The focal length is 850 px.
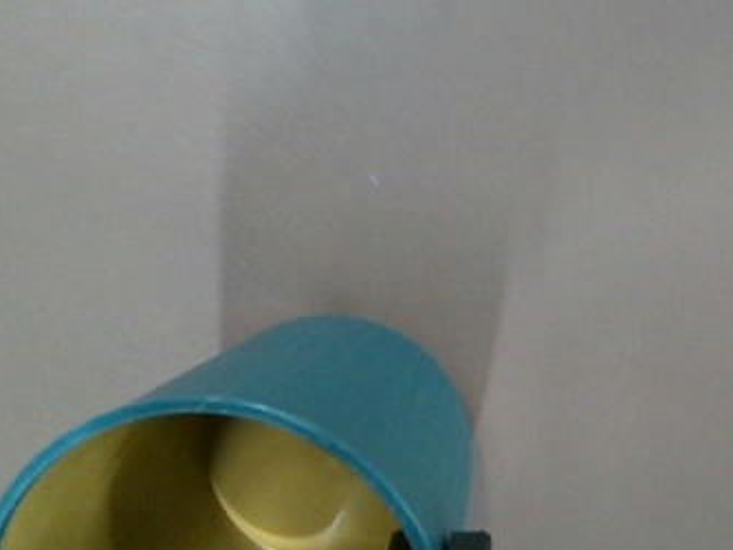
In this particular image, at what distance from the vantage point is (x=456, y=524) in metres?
0.172

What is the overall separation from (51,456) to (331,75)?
0.124 m

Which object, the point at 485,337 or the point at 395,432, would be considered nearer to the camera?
the point at 395,432

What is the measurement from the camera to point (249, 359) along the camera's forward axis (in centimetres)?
17.4

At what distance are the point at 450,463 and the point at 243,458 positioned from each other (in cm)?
5.8

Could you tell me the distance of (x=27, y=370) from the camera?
0.808ft

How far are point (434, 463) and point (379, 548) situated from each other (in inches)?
2.19

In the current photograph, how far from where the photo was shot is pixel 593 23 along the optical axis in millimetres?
219

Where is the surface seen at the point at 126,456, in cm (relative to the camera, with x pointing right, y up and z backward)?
(-4.9, -3.8, -18.7)

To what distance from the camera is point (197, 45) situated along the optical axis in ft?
0.750

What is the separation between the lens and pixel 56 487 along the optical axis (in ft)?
0.513

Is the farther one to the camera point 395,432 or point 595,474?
point 595,474

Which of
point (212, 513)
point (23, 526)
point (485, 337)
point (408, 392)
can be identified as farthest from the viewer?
point (485, 337)

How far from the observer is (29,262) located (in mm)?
242

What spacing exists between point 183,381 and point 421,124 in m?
0.103

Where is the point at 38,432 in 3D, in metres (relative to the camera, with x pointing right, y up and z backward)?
(-0.089, -0.043, -0.249)

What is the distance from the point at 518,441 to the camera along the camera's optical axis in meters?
0.239

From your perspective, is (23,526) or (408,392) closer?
(23,526)

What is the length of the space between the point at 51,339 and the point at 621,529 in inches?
6.62

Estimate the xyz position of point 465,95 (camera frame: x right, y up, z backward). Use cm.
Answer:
(2.7, 4.8, -22.5)

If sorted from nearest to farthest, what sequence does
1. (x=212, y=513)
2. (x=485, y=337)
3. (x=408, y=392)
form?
1. (x=408, y=392)
2. (x=212, y=513)
3. (x=485, y=337)

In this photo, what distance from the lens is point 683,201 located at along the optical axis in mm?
225
